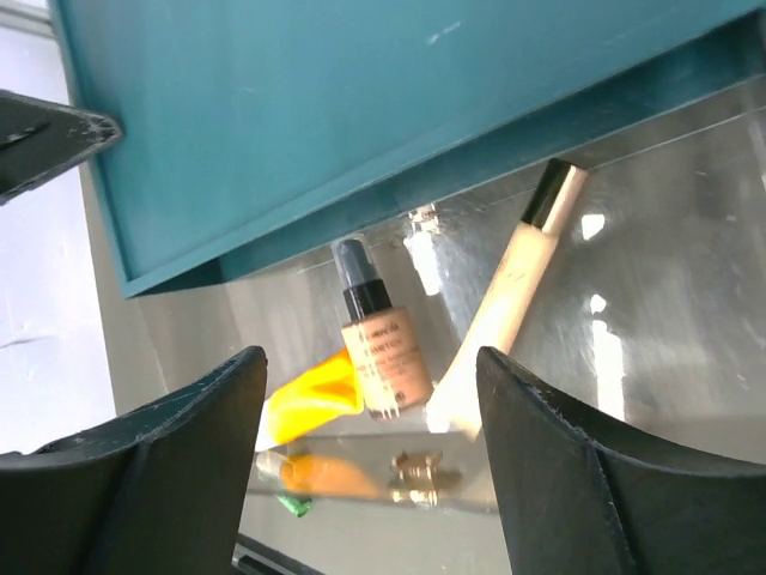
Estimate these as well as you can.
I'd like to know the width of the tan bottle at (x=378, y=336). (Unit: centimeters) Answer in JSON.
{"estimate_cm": 3.6}

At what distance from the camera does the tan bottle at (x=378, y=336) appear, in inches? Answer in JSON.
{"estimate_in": 9.6}

